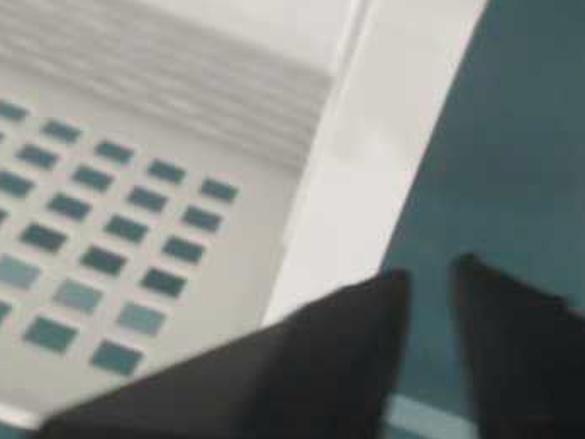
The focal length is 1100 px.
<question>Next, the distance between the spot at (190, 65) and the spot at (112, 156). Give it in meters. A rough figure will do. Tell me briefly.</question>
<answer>About 0.03 m, straight-line.</answer>
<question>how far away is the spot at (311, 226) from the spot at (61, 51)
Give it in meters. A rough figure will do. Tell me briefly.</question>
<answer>Best guess: 0.15 m.</answer>
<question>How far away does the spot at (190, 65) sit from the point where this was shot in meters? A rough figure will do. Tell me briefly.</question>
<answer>Around 0.32 m.</answer>
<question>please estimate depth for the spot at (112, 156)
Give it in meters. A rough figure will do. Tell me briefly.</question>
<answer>Around 0.31 m.</answer>
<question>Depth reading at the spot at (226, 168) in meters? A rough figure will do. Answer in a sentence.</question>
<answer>The depth is 0.32 m.</answer>
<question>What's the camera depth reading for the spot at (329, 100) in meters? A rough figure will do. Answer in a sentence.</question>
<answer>The spot at (329, 100) sits about 0.31 m away.</answer>
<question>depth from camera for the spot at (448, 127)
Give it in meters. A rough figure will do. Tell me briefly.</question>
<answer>Maybe 0.31 m.</answer>
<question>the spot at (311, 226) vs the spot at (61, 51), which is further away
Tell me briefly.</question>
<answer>The spot at (61, 51).</answer>
